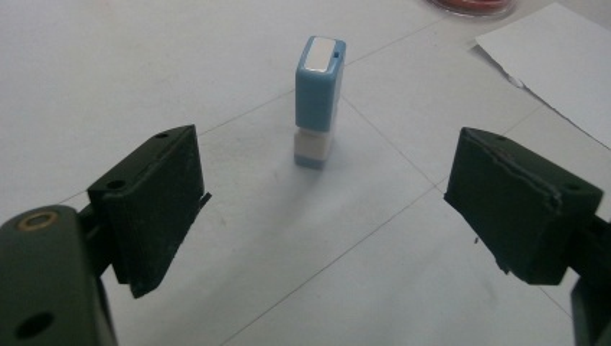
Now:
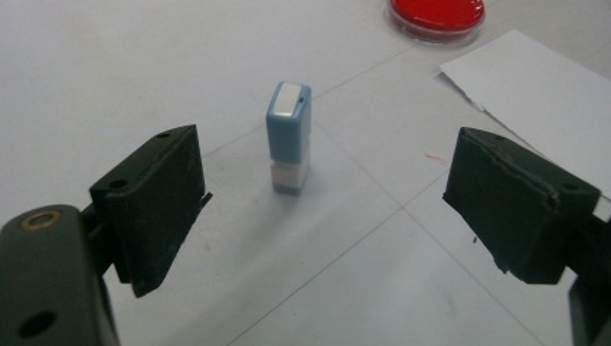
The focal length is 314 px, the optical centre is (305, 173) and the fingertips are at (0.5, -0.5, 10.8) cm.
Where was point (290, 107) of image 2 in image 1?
[324, 63]
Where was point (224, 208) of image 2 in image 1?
[240, 180]
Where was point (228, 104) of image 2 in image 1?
[245, 72]
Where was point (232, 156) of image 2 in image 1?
[250, 126]
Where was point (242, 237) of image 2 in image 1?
[261, 212]
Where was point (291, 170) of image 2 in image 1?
[318, 139]
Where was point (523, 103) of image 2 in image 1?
[567, 80]
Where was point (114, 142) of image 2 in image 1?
[123, 108]
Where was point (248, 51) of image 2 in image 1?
[267, 17]
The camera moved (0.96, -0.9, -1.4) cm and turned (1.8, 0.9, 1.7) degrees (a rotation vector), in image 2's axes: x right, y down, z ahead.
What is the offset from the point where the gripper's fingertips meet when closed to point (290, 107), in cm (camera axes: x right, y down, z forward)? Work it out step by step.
Match in image 1: (324, 63)
Lens distortion: small
With the camera's turn undone = (324, 63) rotated by (-1.8, -0.9, -1.7) degrees = (316, 74)
Shift in y = 74 − 107 = -33 px
Pixels from centre = 74 − 173 = -99 px
Depth = (focal length × move down − pixels from centre × move ahead) ÷ shift = (314 × (-0.9) − (-99) × (-1.4)) ÷ (-33) = (-282.6 − 138.6) ÷ (-33) = -421.2 ÷ (-33) = 12.8 cm
Right of the camera = (x − centre x) × depth ÷ focal length = (290 − 305) × 12.8 ÷ 314 = -0.6 cm
Down from the camera = (y − centre y) × depth ÷ focal length = (107 − 173) × 12.8 ÷ 314 = -2.7 cm
Offset = (right, down, depth) − fingertips = (-0.6, -2.7, 12.8) − (0.5, -0.5, 10.8) = (-1.1, -2.2, 2.0) cm
Between the fingers? no
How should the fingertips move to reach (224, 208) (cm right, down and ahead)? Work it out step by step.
Match in image 1: (240, 180)
Lens distortion: small
With the camera's turn undone = (240, 180) rotated by (-1.8, -0.9, -1.7) degrees = (235, 192)
Shift in y = 192 − 208 = -16 px
Pixels from centre = 192 − 173 = 19 px
Depth = (focal length × move down − pixels from centre × move ahead) ÷ shift = (314 × (-0.9) − 19 × (-1.4)) ÷ (-16) = (-282.6 − (-26.6)) ÷ (-16) = -256 ÷ (-16) = 16.0 cm
Right of the camera = (x − centre x) × depth ÷ focal length = (224 − 305) × 16.0 ÷ 314 = -4.1 cm
Down from the camera = (y − centre y) × depth ÷ focal length = (208 − 173) × 16.0 ÷ 314 = 1.8 cm
Offset = (right, down, depth) − fingertips = (-4.1, 1.8, 16.0) − (0.5, -0.5, 10.8) = (-4.6, 2.3, 5.2) cm
Between the fingers? no
